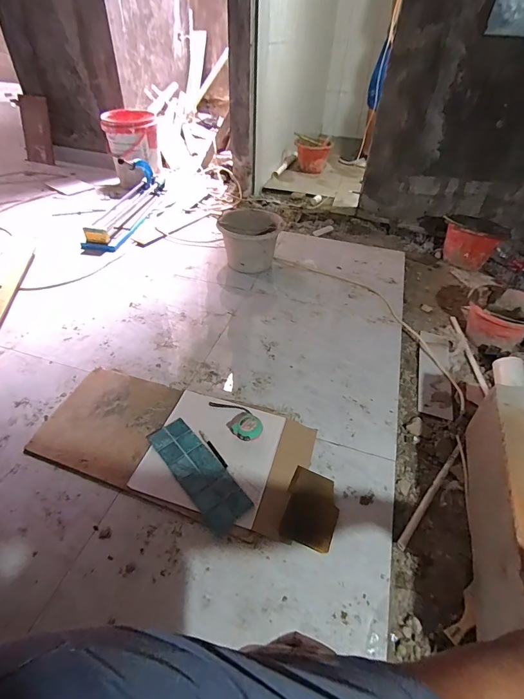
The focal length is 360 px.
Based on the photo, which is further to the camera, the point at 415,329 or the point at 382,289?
the point at 382,289

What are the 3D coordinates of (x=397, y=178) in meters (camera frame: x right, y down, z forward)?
(0.766, -0.966, 2.022)

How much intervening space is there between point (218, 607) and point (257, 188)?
2.410m

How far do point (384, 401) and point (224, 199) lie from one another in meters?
1.781

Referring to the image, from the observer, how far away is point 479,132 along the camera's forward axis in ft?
6.183

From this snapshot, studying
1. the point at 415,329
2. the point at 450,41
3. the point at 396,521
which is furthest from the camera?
the point at 450,41

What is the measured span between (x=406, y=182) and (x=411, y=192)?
0.066 m

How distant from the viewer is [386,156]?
6.592ft

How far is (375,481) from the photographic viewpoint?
2.814ft

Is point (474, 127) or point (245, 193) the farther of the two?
point (245, 193)

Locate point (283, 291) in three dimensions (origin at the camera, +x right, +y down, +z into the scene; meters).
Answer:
(0.089, -0.239, 1.471)

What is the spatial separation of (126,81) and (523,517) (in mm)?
2930

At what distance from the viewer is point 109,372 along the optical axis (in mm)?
1071

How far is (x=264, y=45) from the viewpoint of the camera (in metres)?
2.042

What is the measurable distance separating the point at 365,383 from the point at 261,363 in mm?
327

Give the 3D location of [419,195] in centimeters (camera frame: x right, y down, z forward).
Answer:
(91.4, -89.6, 207.9)

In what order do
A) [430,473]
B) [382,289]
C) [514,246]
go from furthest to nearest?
[514,246]
[382,289]
[430,473]

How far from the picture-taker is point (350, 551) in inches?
28.96

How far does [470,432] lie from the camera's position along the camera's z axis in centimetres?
95.8

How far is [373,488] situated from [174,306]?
92.6 centimetres

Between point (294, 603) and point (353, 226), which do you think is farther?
point (353, 226)

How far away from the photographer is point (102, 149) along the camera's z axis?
2368mm

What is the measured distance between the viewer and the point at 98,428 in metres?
0.931
